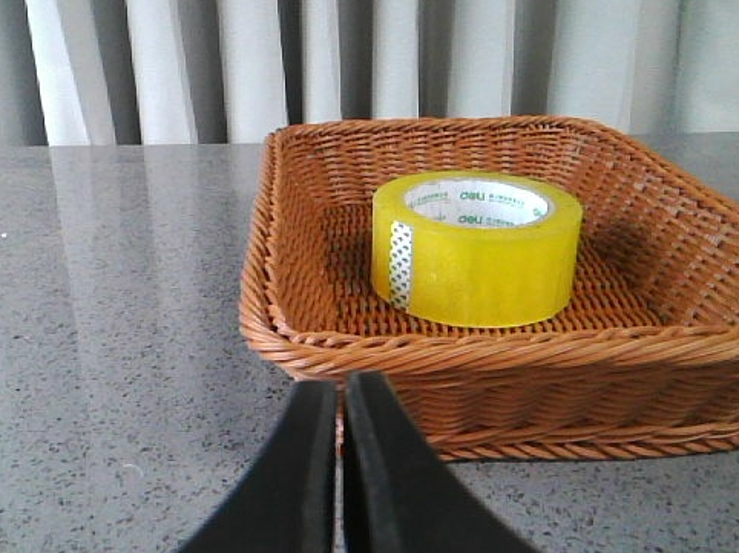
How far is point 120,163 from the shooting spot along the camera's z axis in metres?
0.688

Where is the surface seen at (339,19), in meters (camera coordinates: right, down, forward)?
(-0.029, -0.251, 0.721)

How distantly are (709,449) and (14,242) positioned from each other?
440mm

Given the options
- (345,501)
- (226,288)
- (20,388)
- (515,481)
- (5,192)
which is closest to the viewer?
(345,501)

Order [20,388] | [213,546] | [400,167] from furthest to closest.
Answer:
[400,167]
[20,388]
[213,546]

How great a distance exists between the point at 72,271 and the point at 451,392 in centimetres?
29.5

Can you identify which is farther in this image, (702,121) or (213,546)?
(702,121)

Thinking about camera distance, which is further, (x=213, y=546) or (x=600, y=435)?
(x=600, y=435)

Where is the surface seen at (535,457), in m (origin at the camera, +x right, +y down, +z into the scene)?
(0.066, 0.071, 0.304)

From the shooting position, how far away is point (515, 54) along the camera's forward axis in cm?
75.1

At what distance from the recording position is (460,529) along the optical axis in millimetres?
73

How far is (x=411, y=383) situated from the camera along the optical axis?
266 mm

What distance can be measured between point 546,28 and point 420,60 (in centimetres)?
13.1

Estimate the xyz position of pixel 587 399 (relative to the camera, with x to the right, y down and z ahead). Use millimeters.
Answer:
(82, 46, 287)

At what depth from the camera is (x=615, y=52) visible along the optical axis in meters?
0.743

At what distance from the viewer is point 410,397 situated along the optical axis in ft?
0.900

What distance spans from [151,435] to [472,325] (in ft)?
0.534

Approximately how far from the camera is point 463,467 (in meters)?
0.303

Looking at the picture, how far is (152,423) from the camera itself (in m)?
0.327

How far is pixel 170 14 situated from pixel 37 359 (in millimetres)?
431

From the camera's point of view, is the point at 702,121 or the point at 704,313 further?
the point at 702,121

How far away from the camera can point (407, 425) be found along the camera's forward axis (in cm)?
9.5

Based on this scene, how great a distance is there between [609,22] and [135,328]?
559 mm
